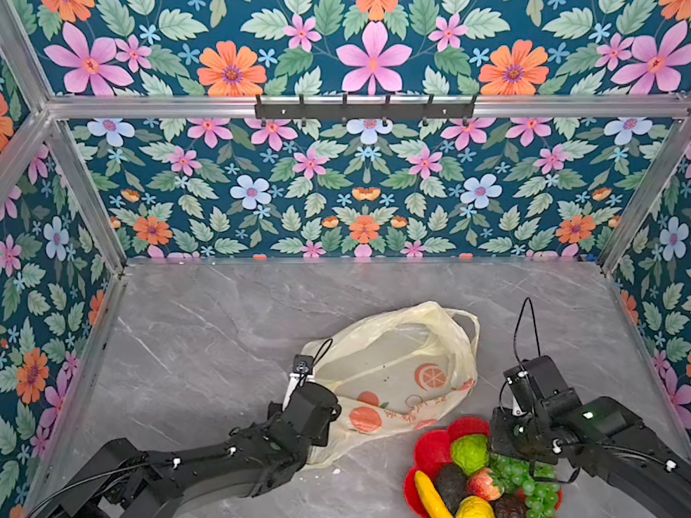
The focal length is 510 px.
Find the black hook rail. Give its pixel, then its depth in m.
(464, 113), 0.943 m
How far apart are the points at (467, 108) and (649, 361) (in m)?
0.67
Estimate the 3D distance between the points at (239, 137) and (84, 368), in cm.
58.6
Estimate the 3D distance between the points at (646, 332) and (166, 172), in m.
1.09
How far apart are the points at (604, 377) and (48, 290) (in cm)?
111.9
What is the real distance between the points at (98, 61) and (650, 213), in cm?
114.0
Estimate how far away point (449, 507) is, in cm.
82.0
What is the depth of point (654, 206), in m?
1.10
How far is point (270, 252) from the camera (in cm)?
125.7
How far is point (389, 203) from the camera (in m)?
1.15
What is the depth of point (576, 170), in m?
1.08
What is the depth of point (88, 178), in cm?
108.7
